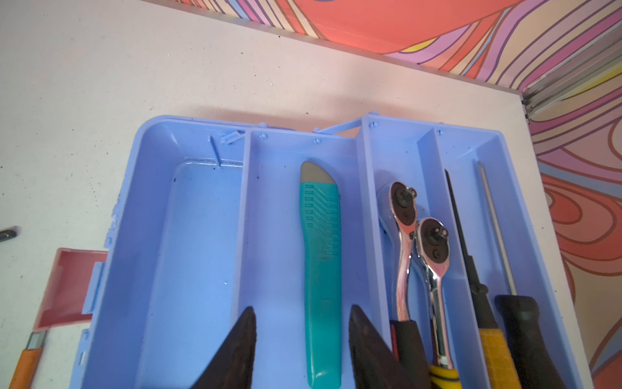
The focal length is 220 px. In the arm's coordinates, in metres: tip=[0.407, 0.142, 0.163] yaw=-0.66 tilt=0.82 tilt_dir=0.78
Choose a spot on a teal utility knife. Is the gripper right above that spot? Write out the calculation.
Teal utility knife: pixel (320, 212)
Where the gripper would land: (282, 301)
Gap right in the picture ≈ 0.029 m
Gap up in the picture ≈ 0.062 m
Picture right, in the arm's axes = (cos(yaw), sin(yaw)) = (cos(-0.66), sin(-0.66)) = (0.790, -0.613)
Picture up, in the arm's axes = (-sin(yaw), cos(yaw)) = (0.613, 0.790)
Move = gap right × picture right + gap up × picture up = 0.029 × (0.790, -0.613) + 0.062 × (0.613, 0.790) = (0.061, 0.031) m
Goal = tip + move = (0.407, 0.142) + (0.061, 0.031) = (0.468, 0.173) m
Distance to move = √(0.061² + 0.031²) = 0.068 m
Lined up (within 0.02 m)? 0.068 ≥ 0.02, so no
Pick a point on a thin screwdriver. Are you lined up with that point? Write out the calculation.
Thin screwdriver: pixel (519, 310)
Where the gripper would land: (282, 301)
Gap right in the picture ≈ 0.147 m
Gap up in the picture ≈ -0.004 m
Picture right, in the arm's axes = (cos(yaw), sin(yaw)) = (cos(-0.66), sin(-0.66)) = (0.790, -0.613)
Picture up, in the arm's axes = (-sin(yaw), cos(yaw)) = (0.613, 0.790)
Move = gap right × picture right + gap up × picture up = 0.147 × (0.790, -0.613) + (-0.004) × (0.613, 0.790) = (0.114, -0.093) m
Goal = tip + move = (0.407, 0.142) + (0.114, -0.093) = (0.521, 0.049) m
Distance to move = √(0.114² + (-0.093)²) = 0.147 m
Lined up (within 0.02 m)? 0.147 ≥ 0.02, so no
